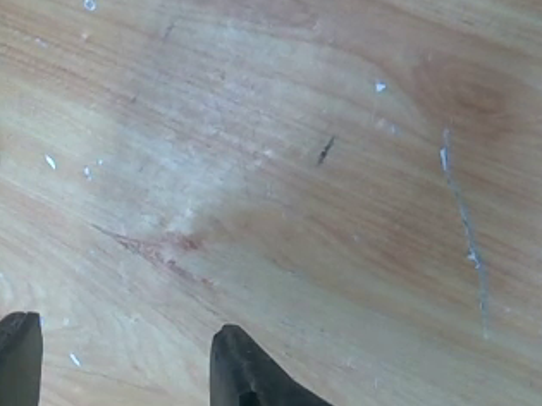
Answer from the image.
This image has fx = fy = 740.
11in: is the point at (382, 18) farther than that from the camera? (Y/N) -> N
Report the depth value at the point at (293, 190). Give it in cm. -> 16.8
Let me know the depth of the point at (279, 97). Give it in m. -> 0.164
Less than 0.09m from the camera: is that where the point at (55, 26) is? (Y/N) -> N
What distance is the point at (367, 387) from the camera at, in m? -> 0.173
